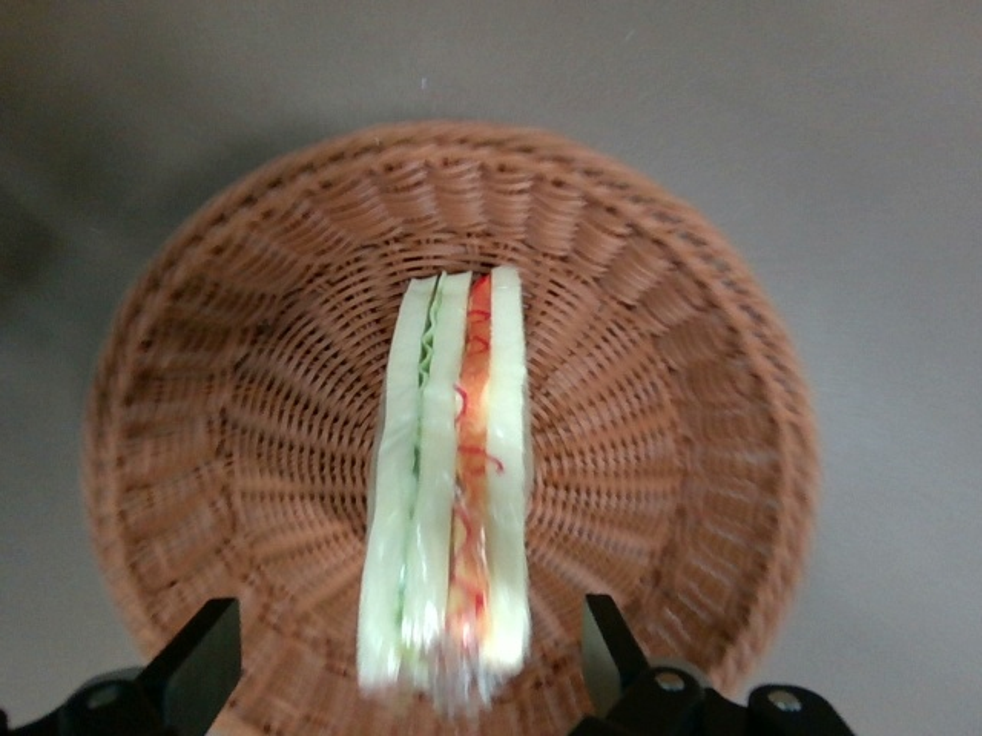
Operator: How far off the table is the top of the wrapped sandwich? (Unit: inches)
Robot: Its top is 4.7 inches up.
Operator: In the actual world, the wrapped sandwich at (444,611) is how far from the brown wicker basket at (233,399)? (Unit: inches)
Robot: They're about 5.7 inches apart.
